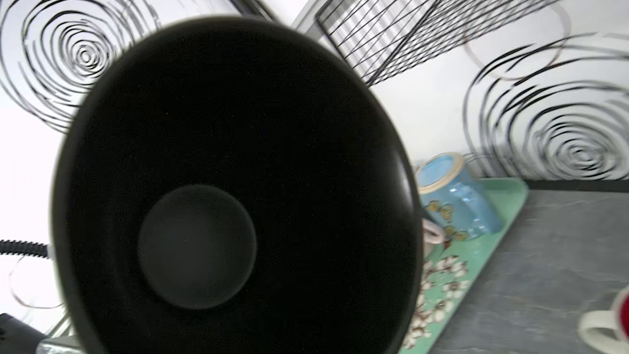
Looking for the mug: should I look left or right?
right
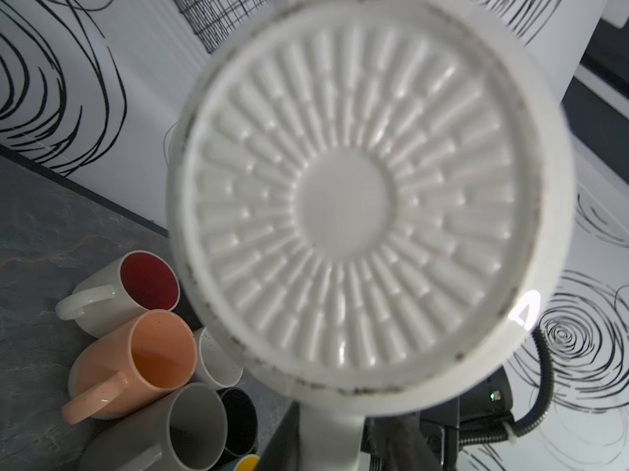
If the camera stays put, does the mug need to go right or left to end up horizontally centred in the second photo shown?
right
